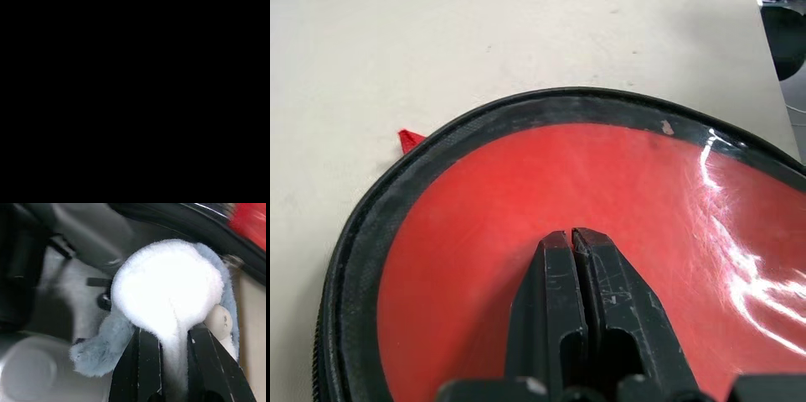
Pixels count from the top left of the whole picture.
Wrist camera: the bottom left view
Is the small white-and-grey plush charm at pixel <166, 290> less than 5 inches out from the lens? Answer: yes
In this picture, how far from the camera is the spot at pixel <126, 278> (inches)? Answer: 3.4 inches
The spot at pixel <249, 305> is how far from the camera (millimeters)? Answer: 164 millimeters
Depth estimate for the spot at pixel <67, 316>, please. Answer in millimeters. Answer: 850 millimeters
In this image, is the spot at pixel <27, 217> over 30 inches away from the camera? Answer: no
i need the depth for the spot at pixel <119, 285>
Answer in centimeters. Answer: 8.7 centimeters
